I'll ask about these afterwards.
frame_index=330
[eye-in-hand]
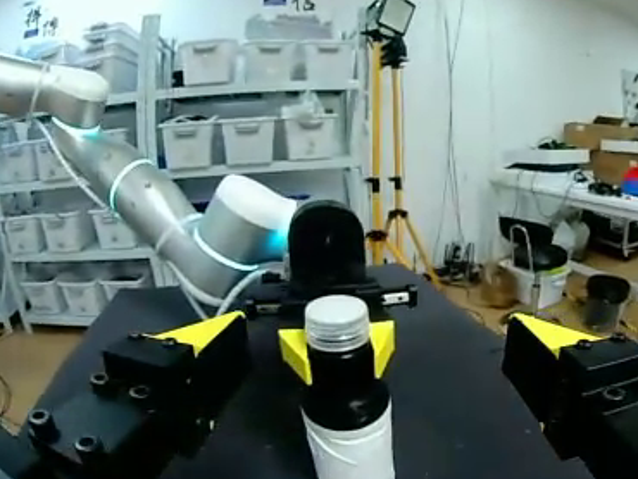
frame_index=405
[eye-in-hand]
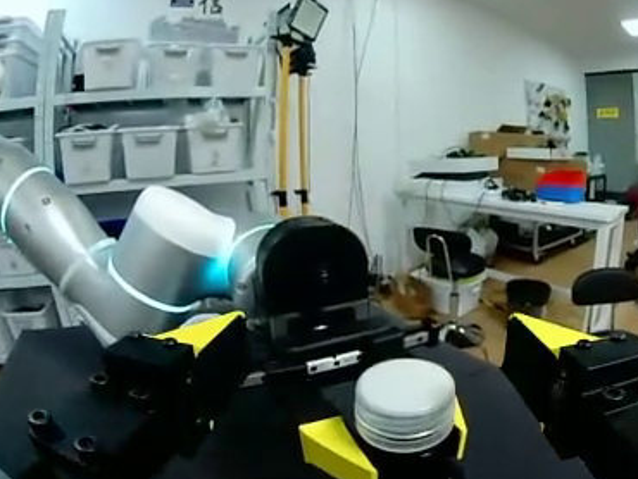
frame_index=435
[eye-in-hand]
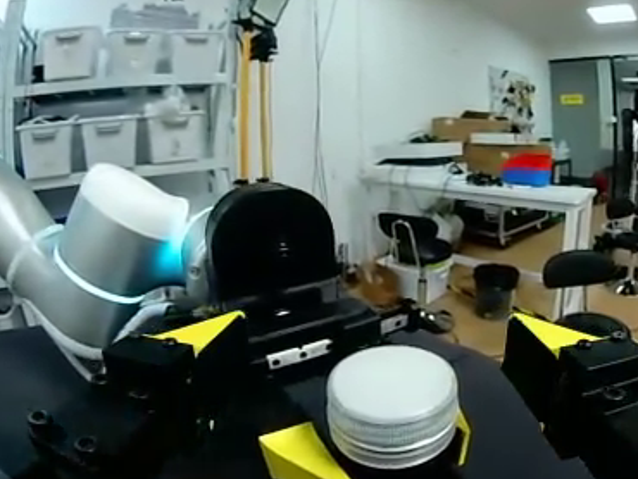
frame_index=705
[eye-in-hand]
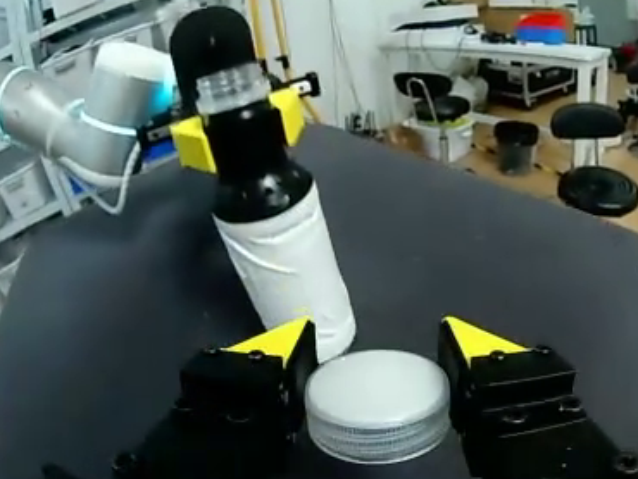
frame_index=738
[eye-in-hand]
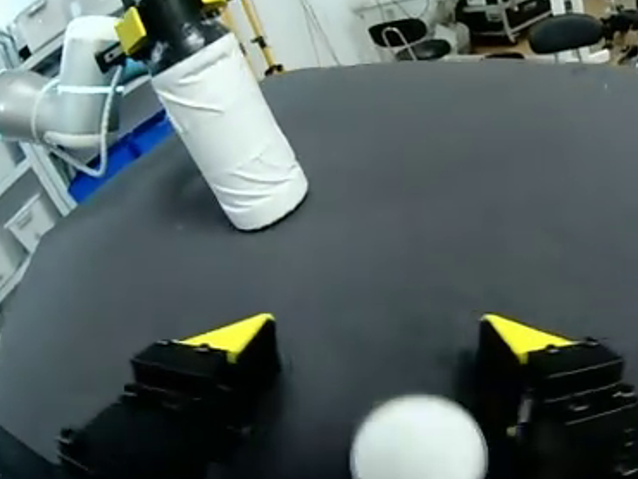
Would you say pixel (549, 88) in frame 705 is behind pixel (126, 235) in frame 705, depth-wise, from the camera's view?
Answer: yes
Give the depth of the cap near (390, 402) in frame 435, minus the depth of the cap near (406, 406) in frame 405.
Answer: -0.03 m
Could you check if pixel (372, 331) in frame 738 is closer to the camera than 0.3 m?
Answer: yes
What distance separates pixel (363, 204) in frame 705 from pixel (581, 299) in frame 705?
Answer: roughly 0.27 m
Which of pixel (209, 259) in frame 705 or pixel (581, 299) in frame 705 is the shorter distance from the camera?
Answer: pixel (581, 299) in frame 705
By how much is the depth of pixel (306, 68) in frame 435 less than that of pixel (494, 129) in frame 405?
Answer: 0.83 m
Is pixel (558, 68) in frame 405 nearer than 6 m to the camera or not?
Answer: yes
